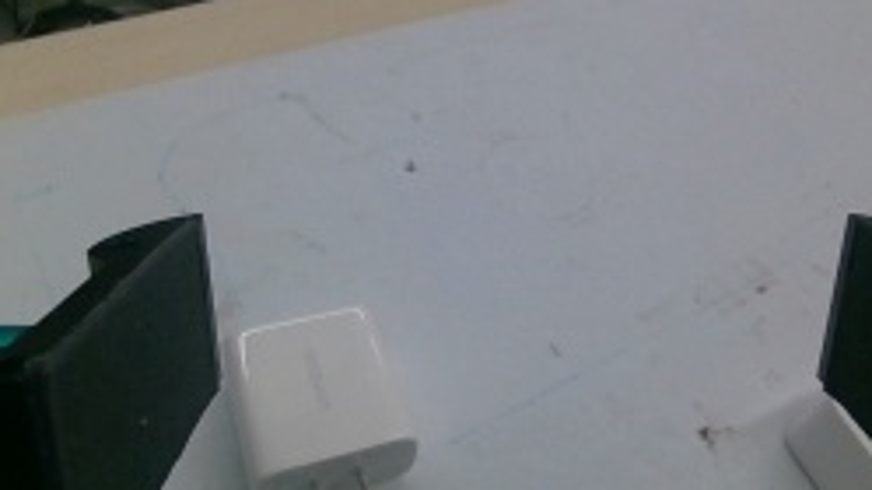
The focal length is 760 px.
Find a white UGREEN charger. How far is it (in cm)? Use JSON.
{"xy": [313, 397], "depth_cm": 21.2}
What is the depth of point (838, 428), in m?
0.23
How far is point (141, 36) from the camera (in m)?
0.36
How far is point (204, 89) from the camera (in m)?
0.34
